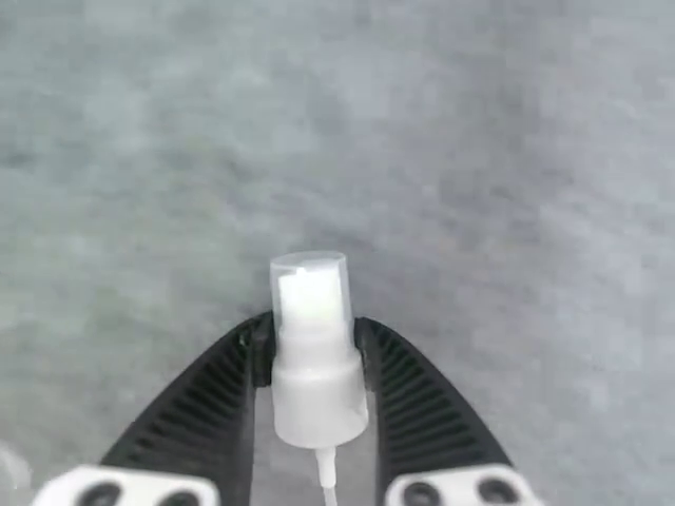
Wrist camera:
How far is it from pixel [97, 408] over to pixel [604, 189]? I need it in centimeters. Leave out the unit.

15.7

How far is it from pixel [293, 430] over to pixel [612, 197]? I need it in centimeters. Leave out the unit.

12.1

How far is it from pixel [417, 435] over to pixel [238, 103]? I need it in centimeters. Leave out the unit.

8.4

Is the separation between pixel [238, 103] and the camera under 14 centimeters? (Y/N)

Y.

